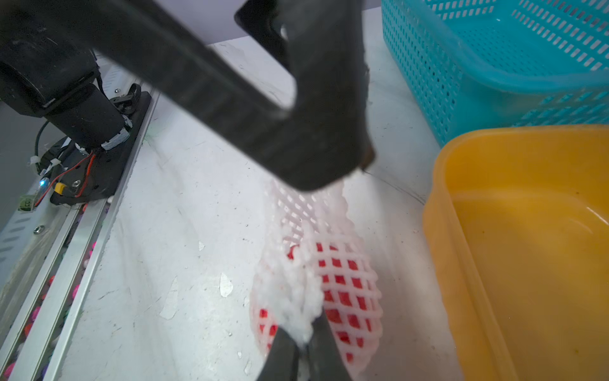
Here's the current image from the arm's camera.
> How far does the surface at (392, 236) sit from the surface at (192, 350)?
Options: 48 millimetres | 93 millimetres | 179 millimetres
179 millimetres
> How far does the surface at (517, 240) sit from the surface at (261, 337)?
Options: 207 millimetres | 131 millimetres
207 millimetres
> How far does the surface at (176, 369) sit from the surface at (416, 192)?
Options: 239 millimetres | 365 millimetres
239 millimetres
